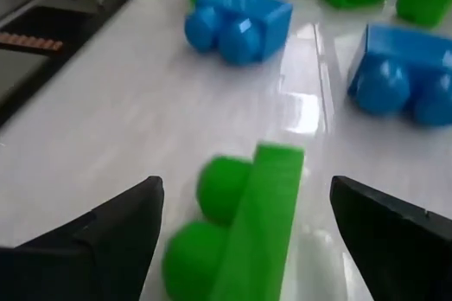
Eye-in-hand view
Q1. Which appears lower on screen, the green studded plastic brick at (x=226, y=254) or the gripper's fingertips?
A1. The green studded plastic brick at (x=226, y=254).

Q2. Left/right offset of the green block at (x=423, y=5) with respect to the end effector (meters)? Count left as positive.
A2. -0.167

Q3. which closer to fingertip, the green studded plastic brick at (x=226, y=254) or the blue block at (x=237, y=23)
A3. green studded plastic brick

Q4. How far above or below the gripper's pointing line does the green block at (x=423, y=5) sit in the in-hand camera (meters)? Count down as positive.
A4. -0.085

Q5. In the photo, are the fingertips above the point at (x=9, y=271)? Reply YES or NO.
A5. YES.

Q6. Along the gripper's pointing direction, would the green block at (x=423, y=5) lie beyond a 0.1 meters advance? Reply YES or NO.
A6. YES.

